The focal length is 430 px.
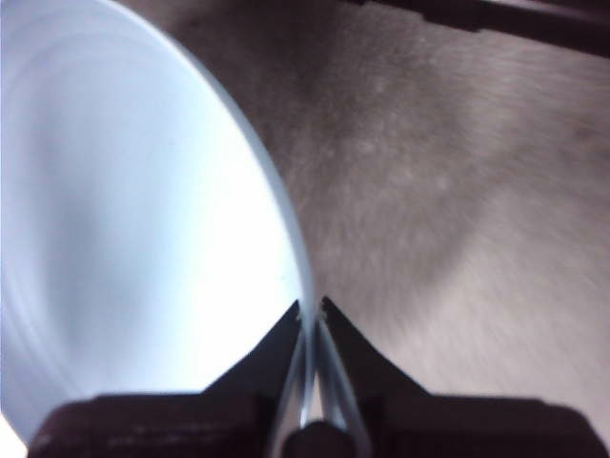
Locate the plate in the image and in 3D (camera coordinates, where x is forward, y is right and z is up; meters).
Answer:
[124, 238], at (0.193, -0.084, -0.005)

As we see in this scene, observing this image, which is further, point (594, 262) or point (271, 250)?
point (594, 262)

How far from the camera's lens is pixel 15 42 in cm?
16.9

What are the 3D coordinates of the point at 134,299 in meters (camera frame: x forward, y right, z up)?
(0.197, -0.081, -0.033)

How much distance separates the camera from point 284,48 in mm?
215

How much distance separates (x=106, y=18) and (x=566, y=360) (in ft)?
0.751

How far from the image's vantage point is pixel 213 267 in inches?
6.67

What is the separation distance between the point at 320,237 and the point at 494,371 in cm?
10.4

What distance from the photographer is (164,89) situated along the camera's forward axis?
0.158 m

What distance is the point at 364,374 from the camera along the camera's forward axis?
0.087 metres

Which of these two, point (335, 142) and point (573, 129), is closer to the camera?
point (573, 129)

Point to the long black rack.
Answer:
(535, 17)

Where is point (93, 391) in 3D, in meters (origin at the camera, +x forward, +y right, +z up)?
(0.206, -0.104, -0.078)

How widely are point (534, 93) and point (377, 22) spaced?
75mm

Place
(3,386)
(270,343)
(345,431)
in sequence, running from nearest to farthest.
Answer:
1. (345,431)
2. (270,343)
3. (3,386)

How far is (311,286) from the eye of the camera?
0.136 meters

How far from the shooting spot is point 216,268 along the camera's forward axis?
6.64 inches

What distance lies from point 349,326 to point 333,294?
0.113 metres

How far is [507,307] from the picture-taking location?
0.638ft
